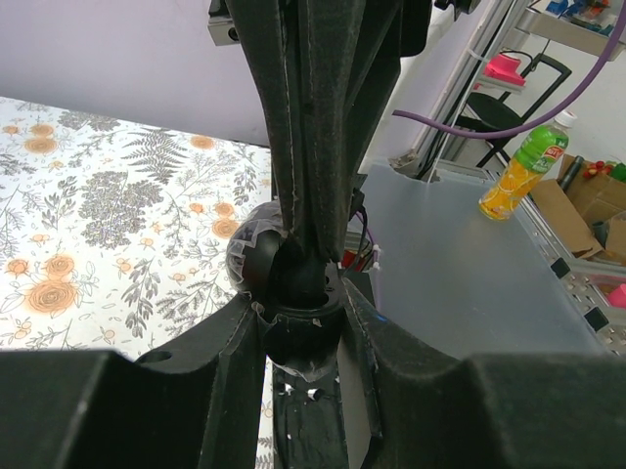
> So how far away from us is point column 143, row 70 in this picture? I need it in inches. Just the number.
25.3
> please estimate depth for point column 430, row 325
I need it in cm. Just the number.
51.3
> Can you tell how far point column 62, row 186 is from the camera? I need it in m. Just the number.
0.510
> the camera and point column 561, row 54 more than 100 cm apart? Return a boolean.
true
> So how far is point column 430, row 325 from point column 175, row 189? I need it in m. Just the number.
0.411
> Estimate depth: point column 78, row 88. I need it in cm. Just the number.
65.2
